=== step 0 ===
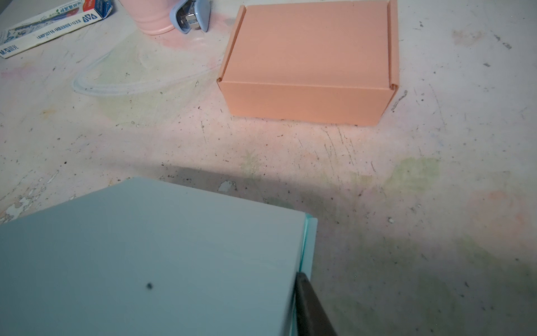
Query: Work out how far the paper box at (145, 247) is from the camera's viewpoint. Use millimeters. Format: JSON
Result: {"answer_mm": 100}
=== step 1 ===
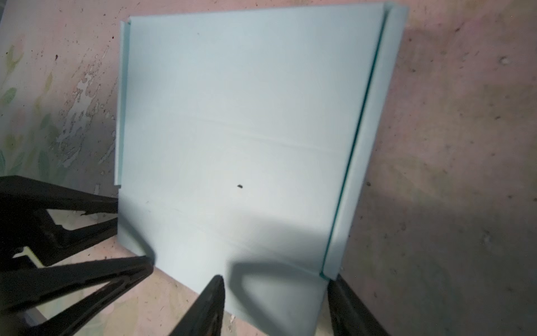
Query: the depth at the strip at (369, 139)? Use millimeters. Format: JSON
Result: {"answer_mm": 72}
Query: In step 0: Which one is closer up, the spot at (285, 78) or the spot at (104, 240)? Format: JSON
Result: {"answer": "spot at (104, 240)"}
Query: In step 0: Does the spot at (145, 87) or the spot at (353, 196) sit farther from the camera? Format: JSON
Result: {"answer": "spot at (145, 87)"}
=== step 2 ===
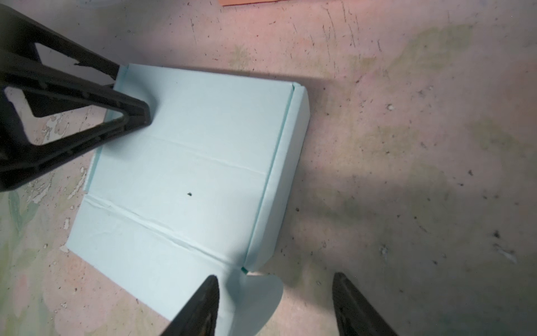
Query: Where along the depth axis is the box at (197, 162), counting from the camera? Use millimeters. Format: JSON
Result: {"answer_mm": 119}
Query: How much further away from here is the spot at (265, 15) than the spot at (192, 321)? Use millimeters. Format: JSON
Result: {"answer_mm": 103}
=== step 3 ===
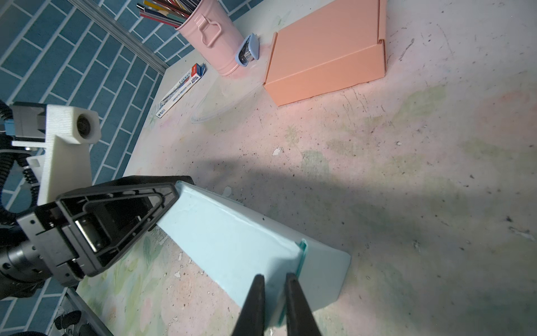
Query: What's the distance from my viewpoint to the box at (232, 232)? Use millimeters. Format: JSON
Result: {"answer_mm": 125}
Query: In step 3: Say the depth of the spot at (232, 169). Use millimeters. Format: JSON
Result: {"answer_mm": 311}
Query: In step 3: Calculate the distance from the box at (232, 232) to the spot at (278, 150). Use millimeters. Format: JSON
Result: {"answer_mm": 165}
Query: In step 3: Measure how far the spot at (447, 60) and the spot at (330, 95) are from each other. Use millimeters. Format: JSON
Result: {"answer_mm": 116}
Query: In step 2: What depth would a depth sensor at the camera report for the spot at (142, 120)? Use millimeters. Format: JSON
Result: {"answer_mm": 132}
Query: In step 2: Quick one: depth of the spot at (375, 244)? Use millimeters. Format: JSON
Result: {"answer_mm": 123}
